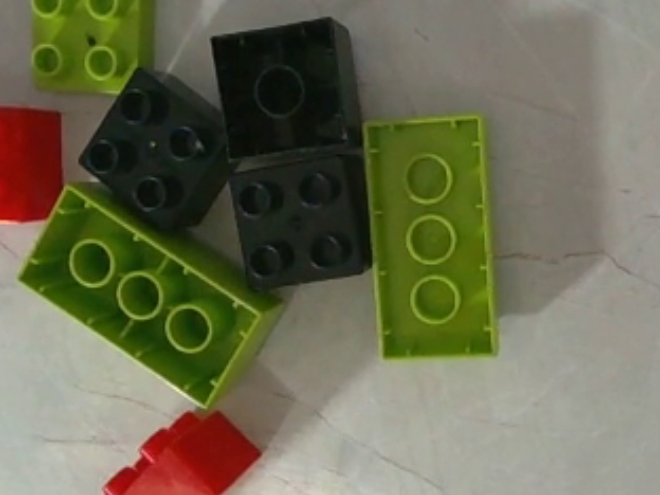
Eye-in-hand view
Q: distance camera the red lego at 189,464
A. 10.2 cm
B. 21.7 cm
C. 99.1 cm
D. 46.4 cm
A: B
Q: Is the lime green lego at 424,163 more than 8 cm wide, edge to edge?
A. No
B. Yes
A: A
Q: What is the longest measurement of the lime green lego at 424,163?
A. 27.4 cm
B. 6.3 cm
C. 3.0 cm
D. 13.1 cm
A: B
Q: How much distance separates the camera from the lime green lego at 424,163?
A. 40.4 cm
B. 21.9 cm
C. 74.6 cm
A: B
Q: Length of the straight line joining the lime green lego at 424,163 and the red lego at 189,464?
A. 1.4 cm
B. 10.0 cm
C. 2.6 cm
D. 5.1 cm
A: B
